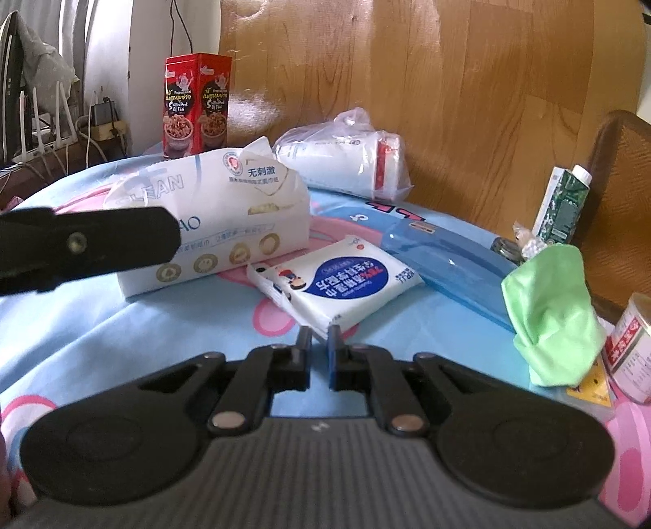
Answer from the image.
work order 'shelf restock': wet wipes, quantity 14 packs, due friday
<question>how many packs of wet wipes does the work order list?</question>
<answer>14 packs</answer>
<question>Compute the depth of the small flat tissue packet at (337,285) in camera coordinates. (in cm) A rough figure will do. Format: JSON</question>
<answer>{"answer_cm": 19}</answer>
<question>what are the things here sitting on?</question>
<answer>a light blue cloth with pink patterns</answer>
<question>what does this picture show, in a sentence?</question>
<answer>a black gripper in front of a small white packet on a blue patterned cloth, with other packages and household items around it.</answer>
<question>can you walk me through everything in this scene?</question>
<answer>a black gripper reaches in from the bottom toward a small white packet with a blue oval label, lying on a light blue cloth with pink patterns. around it are a big white soft pack, a tall red box, a clear plastic bag with something white inside, a bright green cloth, a green and white carton with a white cap and part of a can. a wood-grain panel stands behind it all, with some cables and a white device with antennas on the left.</answer>
